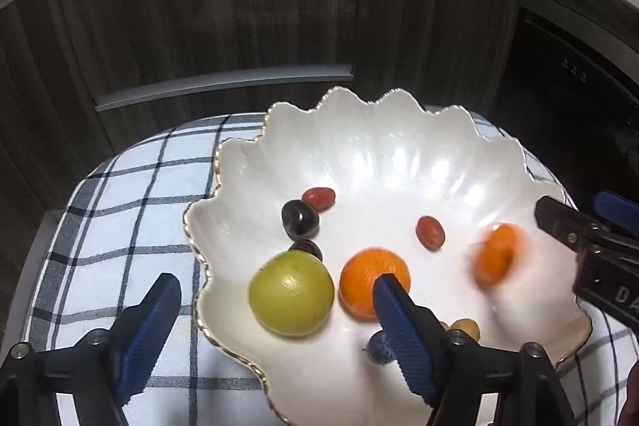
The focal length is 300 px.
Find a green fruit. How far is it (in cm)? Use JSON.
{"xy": [292, 291], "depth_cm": 14.8}
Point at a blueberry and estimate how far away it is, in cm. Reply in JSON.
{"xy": [378, 351], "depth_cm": 15.1}
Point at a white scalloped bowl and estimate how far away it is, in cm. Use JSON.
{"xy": [397, 163], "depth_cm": 26.3}
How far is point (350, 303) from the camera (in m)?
0.161
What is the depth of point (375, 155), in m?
0.266
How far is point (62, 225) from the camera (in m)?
0.238
